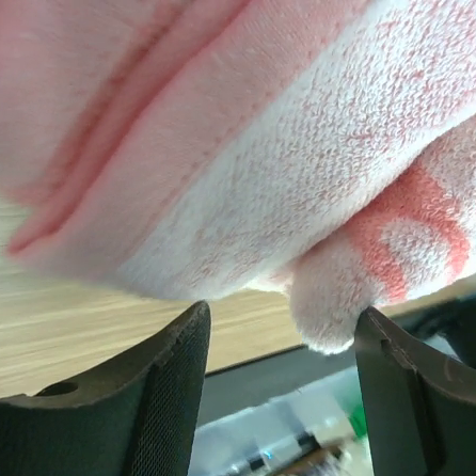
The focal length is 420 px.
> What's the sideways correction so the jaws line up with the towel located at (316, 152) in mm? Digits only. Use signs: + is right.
9
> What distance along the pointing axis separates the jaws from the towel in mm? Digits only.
7
